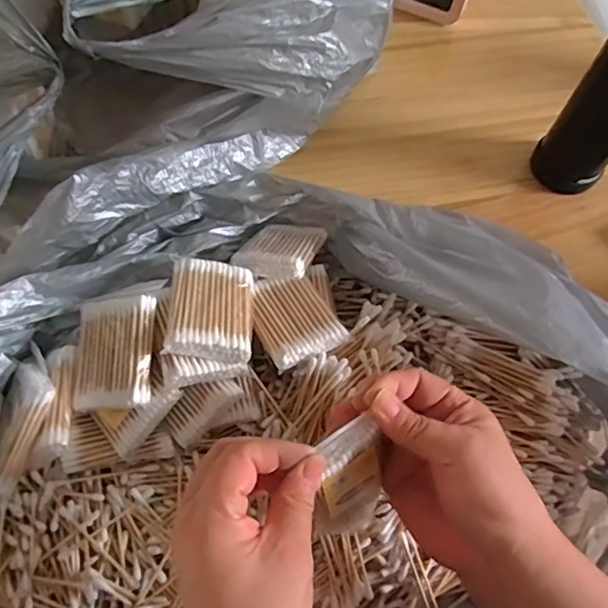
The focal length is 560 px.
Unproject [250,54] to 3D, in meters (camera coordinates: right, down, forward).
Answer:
(-0.035, -0.162, 0.363)

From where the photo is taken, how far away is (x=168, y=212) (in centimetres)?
45.5

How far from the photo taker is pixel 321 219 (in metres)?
0.468

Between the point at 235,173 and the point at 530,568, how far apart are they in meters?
0.363

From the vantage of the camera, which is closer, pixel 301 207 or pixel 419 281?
pixel 419 281

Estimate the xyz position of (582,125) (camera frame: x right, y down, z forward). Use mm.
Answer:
(255, -163, 513)

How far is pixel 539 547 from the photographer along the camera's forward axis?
0.292 metres

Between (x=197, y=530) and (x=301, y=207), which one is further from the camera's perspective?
(x=301, y=207)

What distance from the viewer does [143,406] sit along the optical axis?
0.361 metres

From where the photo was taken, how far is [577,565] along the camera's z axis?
0.972 feet

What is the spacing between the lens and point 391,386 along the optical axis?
1.078 feet

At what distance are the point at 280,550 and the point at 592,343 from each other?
0.227m

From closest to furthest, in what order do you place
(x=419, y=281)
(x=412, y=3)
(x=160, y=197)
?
1. (x=419, y=281)
2. (x=160, y=197)
3. (x=412, y=3)

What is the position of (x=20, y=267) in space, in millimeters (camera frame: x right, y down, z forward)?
(-213, -27, 421)

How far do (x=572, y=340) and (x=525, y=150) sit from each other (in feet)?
1.009

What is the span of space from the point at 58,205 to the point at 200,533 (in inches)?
10.42

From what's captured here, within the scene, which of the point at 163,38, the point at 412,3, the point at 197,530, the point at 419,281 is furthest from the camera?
the point at 412,3

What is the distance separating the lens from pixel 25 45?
0.417 metres

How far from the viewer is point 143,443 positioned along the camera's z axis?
0.386m

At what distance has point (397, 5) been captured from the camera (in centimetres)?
67.5

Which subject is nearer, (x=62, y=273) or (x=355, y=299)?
(x=62, y=273)

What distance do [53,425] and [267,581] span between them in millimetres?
183

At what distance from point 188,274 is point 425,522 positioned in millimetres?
221
